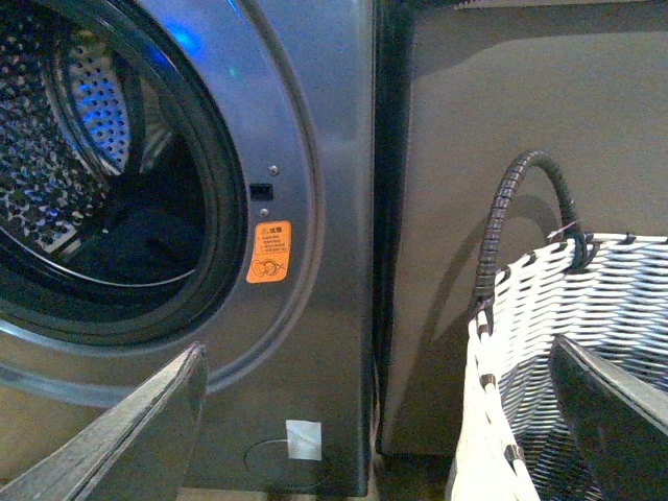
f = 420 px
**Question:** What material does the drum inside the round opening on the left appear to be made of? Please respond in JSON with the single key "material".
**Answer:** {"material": "metal"}

**Question:** How far from the basket @ (534, 329) is the dark handle @ (504, 198) (cm)? Round it. Spell it out.
**Answer:** Sixteen centimetres

**Question:** From this vantage point, how far off is the machine @ (314, 262) (cm)? Round it. Spell it out.
**Answer:** Thirty-five centimetres

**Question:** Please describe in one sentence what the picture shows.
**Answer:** The picture shows a grey front-loading washing machine or dryer with its round opening on the left, beside a black and white woven basket with a dark looped handle, with the gripper's jaws visible at the lower edges.

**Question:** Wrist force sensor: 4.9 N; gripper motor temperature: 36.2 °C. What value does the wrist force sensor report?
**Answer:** 4.9 N

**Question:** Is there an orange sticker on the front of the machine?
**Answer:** Yes, there is.

